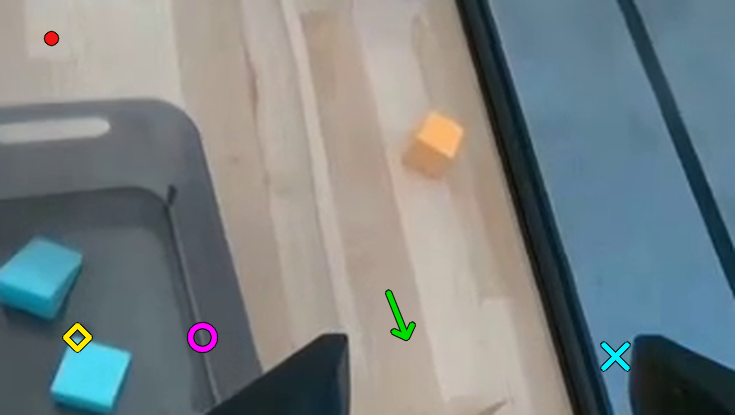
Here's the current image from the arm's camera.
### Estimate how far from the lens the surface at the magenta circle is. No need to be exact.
43 centimetres

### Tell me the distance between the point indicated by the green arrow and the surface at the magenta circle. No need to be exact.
13 centimetres

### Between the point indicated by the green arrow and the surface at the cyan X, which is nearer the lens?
the point indicated by the green arrow

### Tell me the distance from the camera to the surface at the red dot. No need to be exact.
49 centimetres

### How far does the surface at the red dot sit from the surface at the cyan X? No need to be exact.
143 centimetres

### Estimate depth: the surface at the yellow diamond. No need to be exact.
41 centimetres

